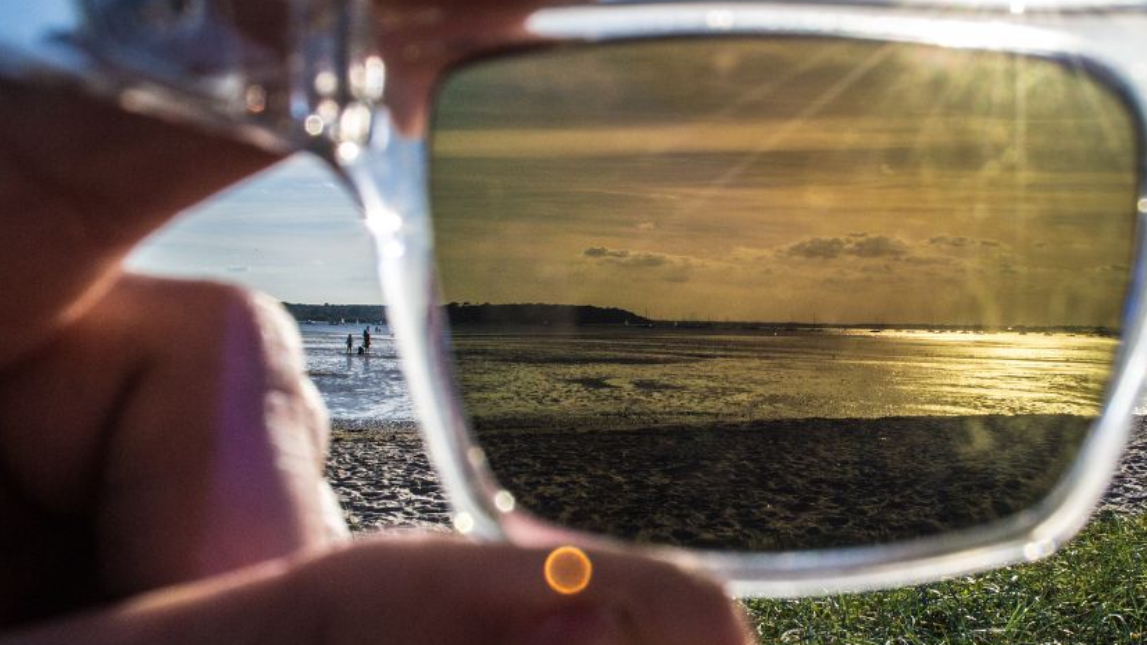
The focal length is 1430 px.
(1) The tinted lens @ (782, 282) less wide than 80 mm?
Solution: yes
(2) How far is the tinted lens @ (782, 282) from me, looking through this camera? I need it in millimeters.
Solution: 113 mm
